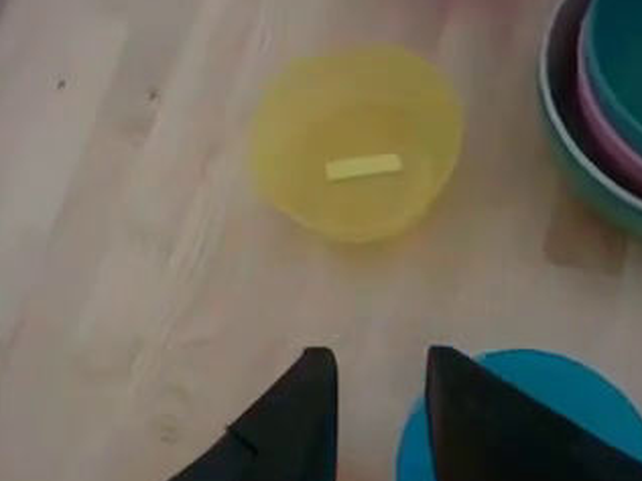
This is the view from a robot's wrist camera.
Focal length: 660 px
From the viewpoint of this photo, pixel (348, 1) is 45 cm away.
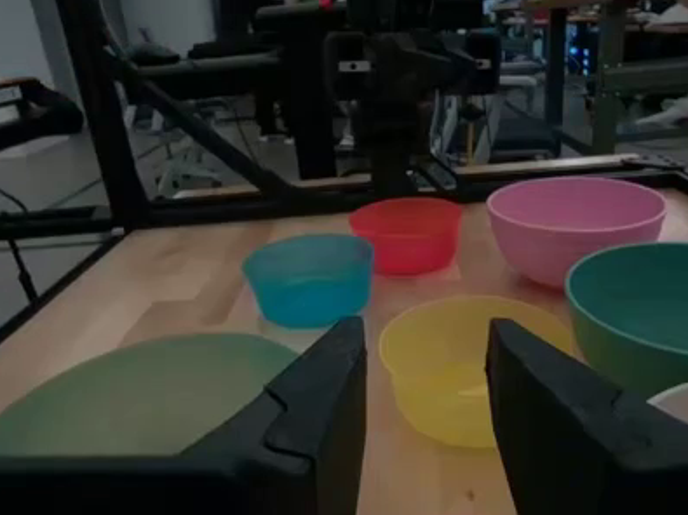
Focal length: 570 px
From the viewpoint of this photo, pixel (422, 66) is 51 cm away.
